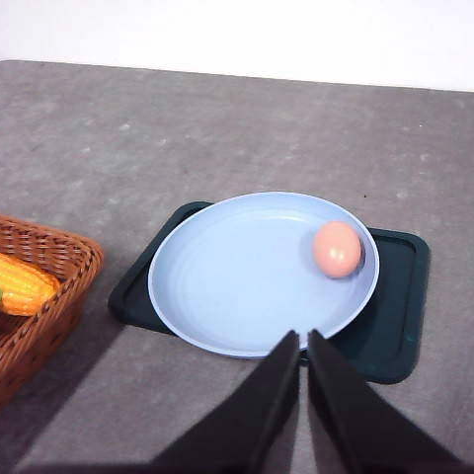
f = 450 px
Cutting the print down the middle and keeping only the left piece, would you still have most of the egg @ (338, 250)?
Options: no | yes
no

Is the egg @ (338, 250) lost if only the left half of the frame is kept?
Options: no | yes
yes

